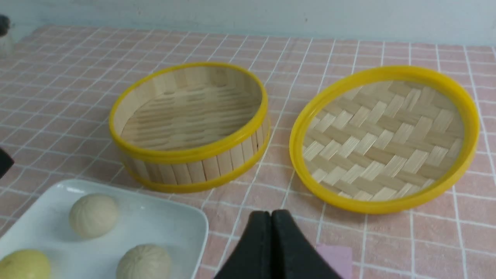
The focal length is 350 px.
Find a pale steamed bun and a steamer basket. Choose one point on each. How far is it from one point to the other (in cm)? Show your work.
Pale steamed bun: at (93, 215), depth: about 38.1 cm
Steamer basket: at (188, 120), depth: about 53.1 cm
Difference in the image plane: about 13.5 cm
Depth difference = 53.1 - 38.1 = 15.0 cm
Distance = sqrt(difference in the image plane^2 + depth difference^2) = sqrt(13.5^2 + 15.0^2) = 20.2 cm
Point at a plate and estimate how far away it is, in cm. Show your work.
Location: (161, 222)
Opposite edges: (9, 229), (207, 229)
Apparent span = 207 - 9 = 198 px
True span: about 23.1 cm
Depth = focal length * true span / apparent span = 350 * 23.1 / 198 = 40.8 cm
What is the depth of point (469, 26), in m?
0.656
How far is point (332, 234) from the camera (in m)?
0.394
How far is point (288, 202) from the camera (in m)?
0.435
